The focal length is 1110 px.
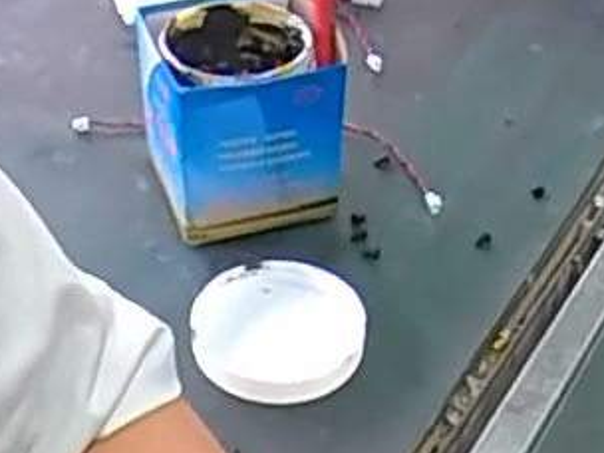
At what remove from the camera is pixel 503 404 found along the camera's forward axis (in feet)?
1.778

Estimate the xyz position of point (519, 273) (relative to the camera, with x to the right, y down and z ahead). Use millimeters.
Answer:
(120, 26, 622)

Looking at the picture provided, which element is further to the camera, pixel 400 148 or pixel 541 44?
pixel 541 44

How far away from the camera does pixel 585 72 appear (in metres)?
0.780

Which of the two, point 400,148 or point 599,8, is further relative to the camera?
point 599,8

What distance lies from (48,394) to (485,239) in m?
0.378

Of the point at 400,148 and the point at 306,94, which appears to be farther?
the point at 400,148

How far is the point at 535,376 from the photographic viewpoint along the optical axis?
553 millimetres

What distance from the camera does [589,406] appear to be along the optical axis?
53.6 cm

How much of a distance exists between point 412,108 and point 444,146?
4.6 centimetres

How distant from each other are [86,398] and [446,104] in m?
0.478

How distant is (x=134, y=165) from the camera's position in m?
0.696

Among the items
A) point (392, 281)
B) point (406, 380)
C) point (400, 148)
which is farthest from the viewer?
point (400, 148)

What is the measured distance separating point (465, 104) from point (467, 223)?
4.73 inches

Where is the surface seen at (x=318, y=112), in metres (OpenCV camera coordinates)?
(0.009, -0.061, 0.598)

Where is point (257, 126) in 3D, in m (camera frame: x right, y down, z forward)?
(-0.024, -0.054, 0.602)

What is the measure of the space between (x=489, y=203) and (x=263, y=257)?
5.84 inches

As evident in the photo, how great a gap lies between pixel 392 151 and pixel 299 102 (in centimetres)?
11.9

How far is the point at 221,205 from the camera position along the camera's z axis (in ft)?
2.004

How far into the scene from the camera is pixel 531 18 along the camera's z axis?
851 millimetres

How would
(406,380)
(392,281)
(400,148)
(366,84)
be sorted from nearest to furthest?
1. (406,380)
2. (392,281)
3. (400,148)
4. (366,84)

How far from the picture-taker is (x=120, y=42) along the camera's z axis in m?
0.796

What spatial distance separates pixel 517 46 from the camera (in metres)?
0.823
